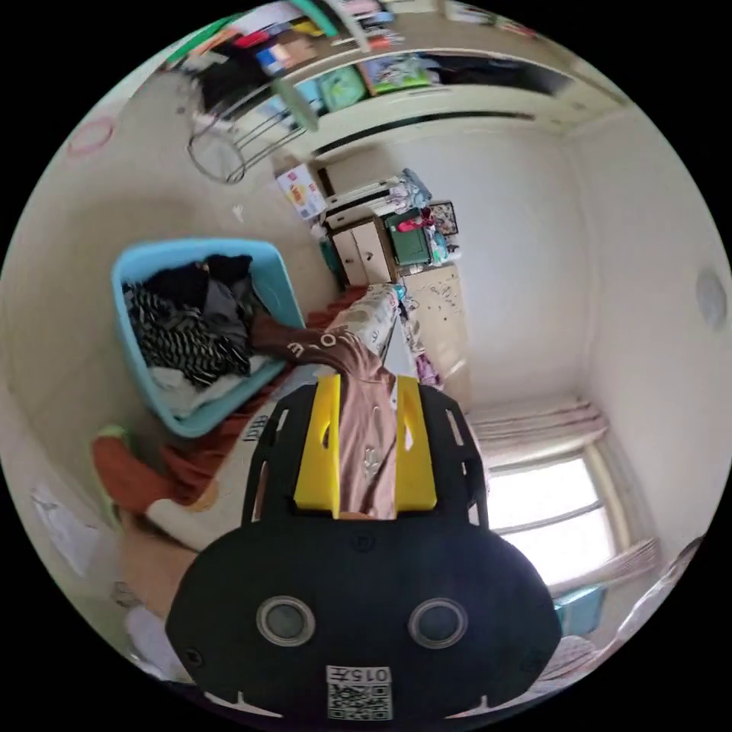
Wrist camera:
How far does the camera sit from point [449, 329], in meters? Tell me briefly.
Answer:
The depth is 2.27 metres.
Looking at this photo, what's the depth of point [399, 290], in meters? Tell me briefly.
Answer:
It's roughly 1.63 metres from the lens.
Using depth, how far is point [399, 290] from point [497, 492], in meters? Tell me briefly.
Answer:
Estimated: 2.43 metres.
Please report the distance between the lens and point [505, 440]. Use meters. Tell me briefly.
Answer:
The camera is 2.16 metres from point [505, 440].
